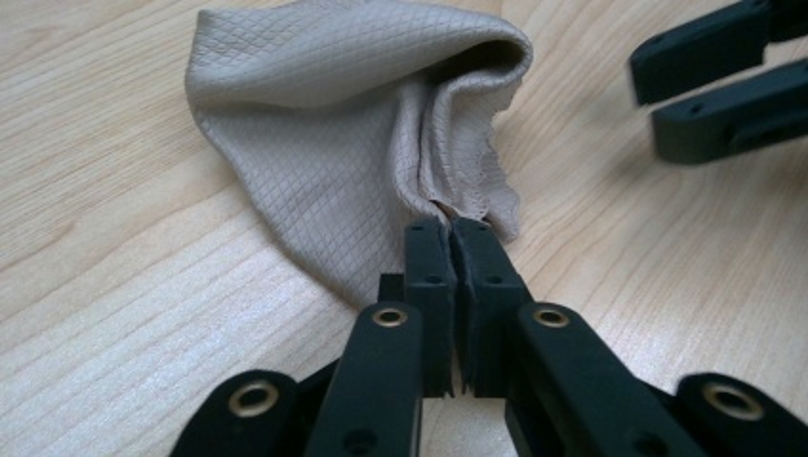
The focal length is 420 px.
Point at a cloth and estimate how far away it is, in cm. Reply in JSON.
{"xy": [349, 90], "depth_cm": 11.5}
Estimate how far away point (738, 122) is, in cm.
12.0
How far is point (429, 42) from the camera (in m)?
0.103
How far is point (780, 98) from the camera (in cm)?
11.4
